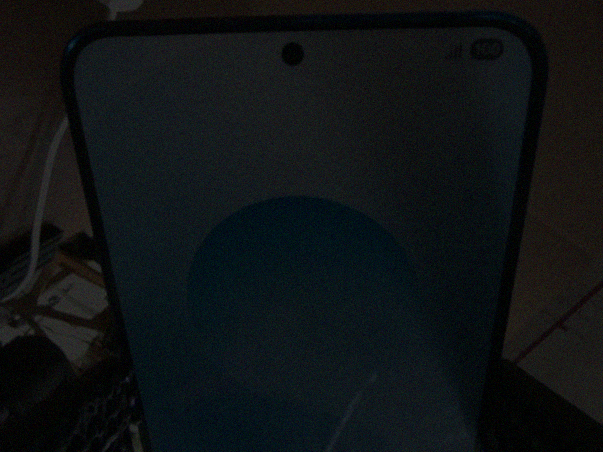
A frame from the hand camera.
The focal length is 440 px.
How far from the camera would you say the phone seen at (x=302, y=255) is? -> 8.3 centimeters
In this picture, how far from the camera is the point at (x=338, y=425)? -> 9.5 centimeters
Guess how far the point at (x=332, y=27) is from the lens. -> 6.9 centimeters
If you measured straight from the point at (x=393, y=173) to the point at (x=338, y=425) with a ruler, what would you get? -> 5.6 centimeters
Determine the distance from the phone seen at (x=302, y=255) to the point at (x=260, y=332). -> 1.9 centimeters
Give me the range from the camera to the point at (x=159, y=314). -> 8.8 centimeters
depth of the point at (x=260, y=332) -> 8.9 centimeters
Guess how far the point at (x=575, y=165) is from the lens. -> 74.2 centimeters
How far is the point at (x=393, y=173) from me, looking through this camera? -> 7.6 centimeters
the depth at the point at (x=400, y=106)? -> 7.2 centimeters
